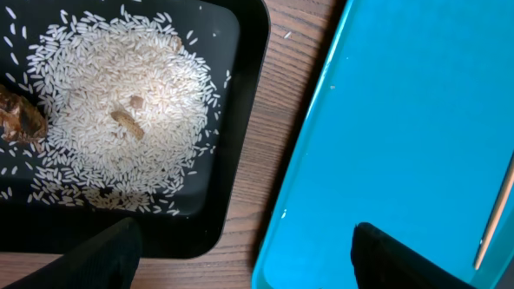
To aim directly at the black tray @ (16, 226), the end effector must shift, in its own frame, down.
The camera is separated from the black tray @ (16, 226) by 0.20 m.
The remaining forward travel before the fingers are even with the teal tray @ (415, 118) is 0.17 m.
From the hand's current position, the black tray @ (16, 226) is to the left.
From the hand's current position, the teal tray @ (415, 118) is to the right.
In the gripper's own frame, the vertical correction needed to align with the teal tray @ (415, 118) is 0.03 m down.
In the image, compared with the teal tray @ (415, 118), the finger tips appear lower.
